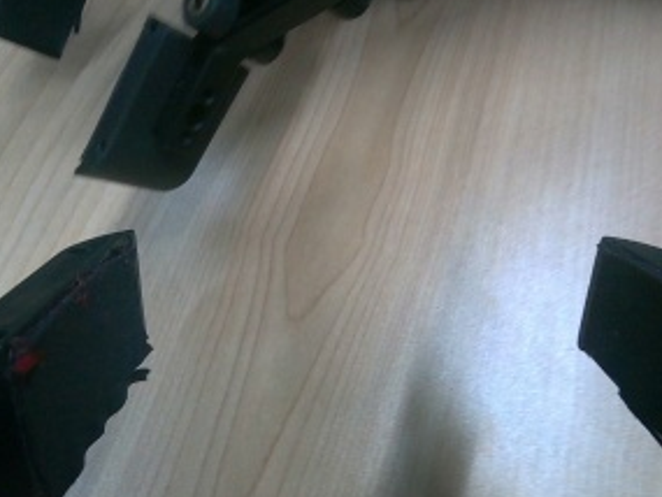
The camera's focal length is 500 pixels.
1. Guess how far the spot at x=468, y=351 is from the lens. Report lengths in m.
~0.143 m
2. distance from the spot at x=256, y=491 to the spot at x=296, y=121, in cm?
~11.7 cm
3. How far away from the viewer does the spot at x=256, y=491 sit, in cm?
~12.6 cm
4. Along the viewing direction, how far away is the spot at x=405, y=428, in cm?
~13.4 cm
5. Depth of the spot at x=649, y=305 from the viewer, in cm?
~8.0 cm
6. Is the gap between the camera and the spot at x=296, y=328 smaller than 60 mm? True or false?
false
